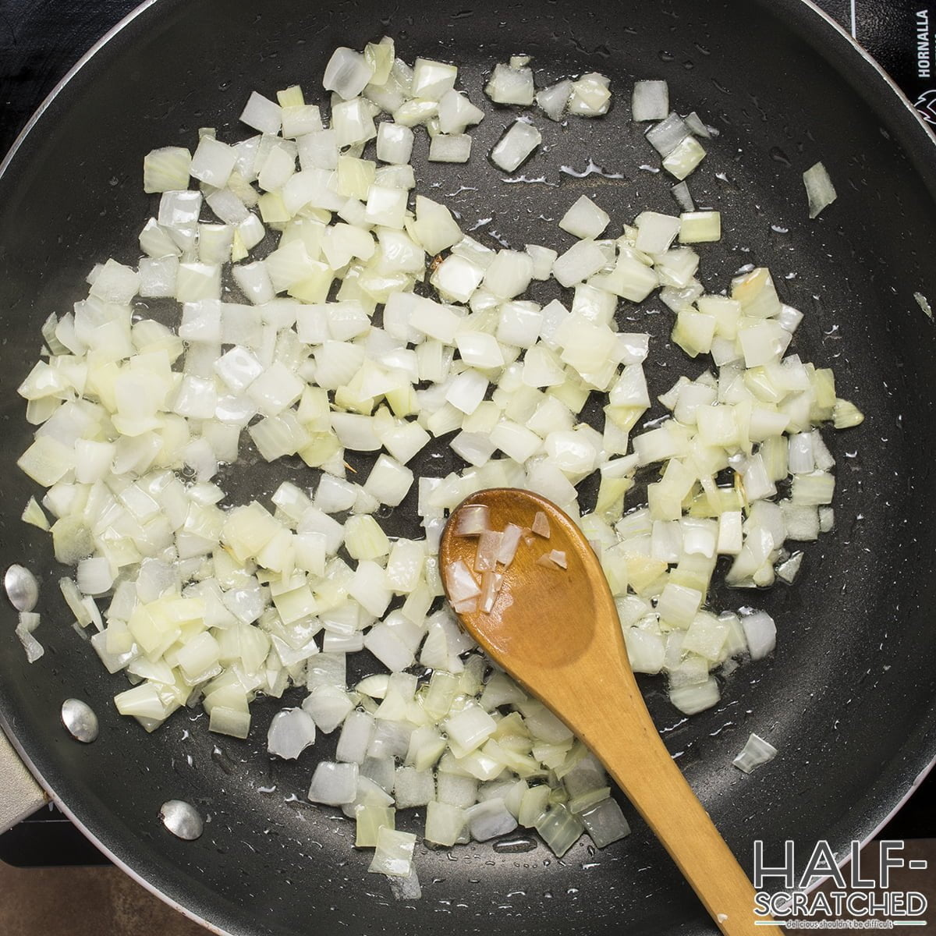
Not the length, the width: how wide is the pile of chopped onion? (in cm)

24.0 cm

camera to the pile of chopped onion distance pls
(in cm)

37.1 cm

